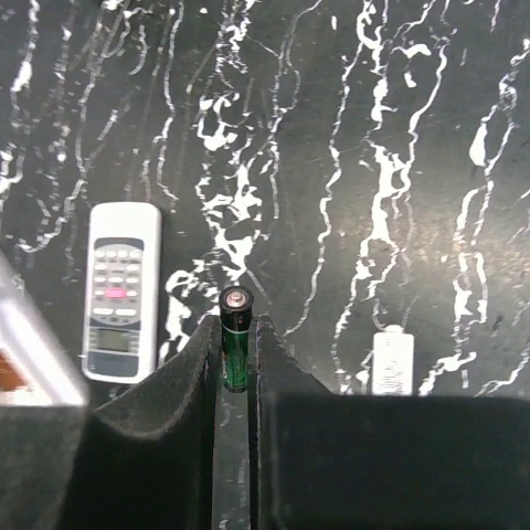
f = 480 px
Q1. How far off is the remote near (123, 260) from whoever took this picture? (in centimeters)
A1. 35.3 centimeters

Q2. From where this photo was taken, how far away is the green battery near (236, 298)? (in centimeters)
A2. 14.0 centimeters

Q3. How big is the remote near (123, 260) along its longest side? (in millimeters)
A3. 133 millimeters

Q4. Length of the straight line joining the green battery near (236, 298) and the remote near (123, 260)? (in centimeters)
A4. 23.4 centimeters

